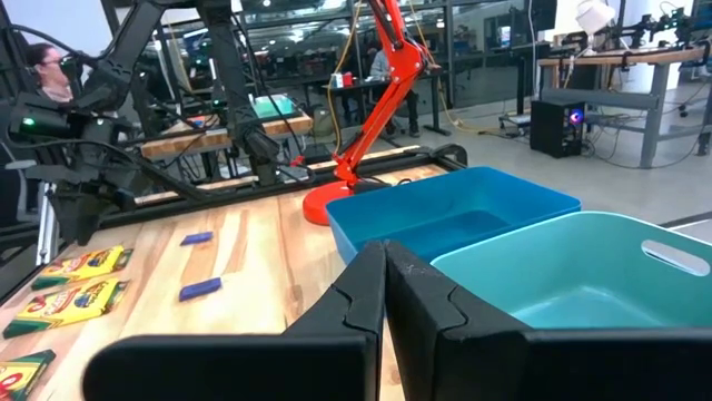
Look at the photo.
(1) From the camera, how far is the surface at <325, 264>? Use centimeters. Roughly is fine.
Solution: 47
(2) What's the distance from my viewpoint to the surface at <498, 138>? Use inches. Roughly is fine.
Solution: 159
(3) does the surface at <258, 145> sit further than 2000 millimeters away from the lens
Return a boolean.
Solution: false
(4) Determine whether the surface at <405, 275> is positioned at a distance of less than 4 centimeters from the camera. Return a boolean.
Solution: false
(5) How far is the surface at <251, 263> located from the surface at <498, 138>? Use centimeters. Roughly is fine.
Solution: 404
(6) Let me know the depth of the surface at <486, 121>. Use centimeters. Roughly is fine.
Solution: 467
